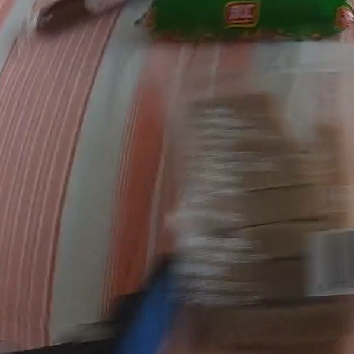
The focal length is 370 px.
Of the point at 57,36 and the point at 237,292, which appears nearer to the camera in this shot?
the point at 237,292

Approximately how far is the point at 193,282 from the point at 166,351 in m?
0.037

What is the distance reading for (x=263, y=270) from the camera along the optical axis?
0.313 feet

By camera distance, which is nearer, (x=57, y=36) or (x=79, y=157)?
(x=79, y=157)

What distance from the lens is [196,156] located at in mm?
116

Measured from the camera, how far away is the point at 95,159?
0.156m

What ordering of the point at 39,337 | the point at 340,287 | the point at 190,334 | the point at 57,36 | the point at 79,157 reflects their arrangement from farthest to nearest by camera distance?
1. the point at 57,36
2. the point at 79,157
3. the point at 39,337
4. the point at 190,334
5. the point at 340,287

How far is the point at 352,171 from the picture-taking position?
0.093m

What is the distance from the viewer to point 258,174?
10.3cm

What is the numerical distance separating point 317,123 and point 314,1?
58mm

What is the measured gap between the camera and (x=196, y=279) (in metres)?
0.101

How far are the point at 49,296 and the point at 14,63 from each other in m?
0.141

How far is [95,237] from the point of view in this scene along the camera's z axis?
0.471 ft

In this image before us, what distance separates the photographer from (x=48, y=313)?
0.140 meters

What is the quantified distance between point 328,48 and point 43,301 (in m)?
0.160

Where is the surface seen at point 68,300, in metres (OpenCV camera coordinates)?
(-0.047, 0.048, 0.139)

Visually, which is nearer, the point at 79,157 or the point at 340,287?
the point at 340,287

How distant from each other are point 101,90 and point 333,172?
4.59 inches

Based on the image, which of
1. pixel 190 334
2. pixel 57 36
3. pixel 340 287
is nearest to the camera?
pixel 340 287

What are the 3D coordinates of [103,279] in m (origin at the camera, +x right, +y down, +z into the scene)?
(-0.030, 0.038, 0.136)

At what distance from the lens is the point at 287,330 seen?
98mm

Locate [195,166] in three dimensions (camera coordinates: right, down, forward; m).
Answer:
(0.006, -0.003, 0.115)

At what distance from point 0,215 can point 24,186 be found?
21mm
